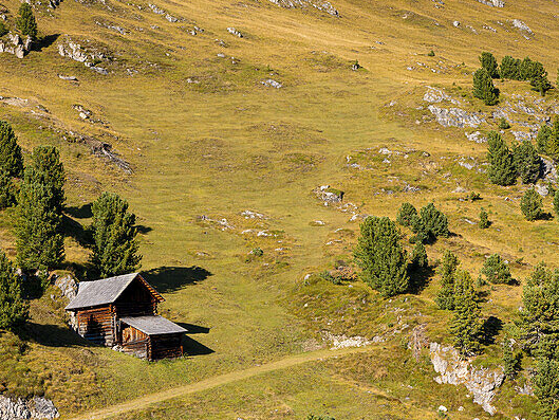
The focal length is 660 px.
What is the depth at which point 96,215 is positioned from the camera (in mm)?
76656

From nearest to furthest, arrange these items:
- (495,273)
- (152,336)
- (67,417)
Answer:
(67,417) → (152,336) → (495,273)

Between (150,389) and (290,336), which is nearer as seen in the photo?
(150,389)

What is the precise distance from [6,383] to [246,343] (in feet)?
81.7

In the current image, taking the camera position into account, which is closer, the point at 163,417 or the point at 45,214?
the point at 163,417

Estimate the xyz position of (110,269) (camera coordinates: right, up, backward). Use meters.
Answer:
(-19.41, -6.75, -75.33)

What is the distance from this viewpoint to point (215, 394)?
60.5 m

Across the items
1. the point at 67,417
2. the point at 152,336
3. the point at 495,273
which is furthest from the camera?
the point at 495,273

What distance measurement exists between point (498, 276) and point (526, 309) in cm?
1668

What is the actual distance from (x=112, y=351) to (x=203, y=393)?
40.5 ft

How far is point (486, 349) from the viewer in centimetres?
6285

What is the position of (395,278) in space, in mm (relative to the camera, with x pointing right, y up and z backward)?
(12808, -7589, -75629)

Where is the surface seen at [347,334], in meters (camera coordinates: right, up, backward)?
(7.07, -13.26, -72.62)

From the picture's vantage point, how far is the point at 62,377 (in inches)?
2307

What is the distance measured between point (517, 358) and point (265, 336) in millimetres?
25058

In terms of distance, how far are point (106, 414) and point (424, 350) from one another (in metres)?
30.5

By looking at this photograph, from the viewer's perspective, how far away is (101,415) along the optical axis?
2191 inches

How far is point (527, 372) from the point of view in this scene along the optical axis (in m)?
60.5

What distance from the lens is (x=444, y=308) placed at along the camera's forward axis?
72.1m

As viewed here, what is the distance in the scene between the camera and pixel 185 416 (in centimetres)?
5700

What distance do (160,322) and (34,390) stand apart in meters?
16.0

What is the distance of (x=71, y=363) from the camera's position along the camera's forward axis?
61.0 meters
